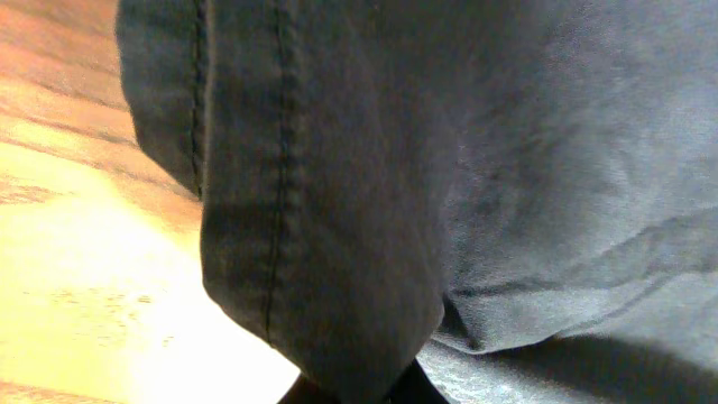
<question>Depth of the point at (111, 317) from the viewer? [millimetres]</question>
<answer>103 mm.</answer>
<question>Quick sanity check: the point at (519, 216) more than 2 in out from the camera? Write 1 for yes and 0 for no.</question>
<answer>1</answer>
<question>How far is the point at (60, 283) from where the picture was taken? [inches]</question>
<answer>3.8 in or so.</answer>
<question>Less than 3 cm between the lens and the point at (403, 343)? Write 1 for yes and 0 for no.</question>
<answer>0</answer>
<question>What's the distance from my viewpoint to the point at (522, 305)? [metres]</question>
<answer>It's about 0.137 m away.</answer>
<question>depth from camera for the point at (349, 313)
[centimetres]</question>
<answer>Somewhere near 8.0 cm.</answer>
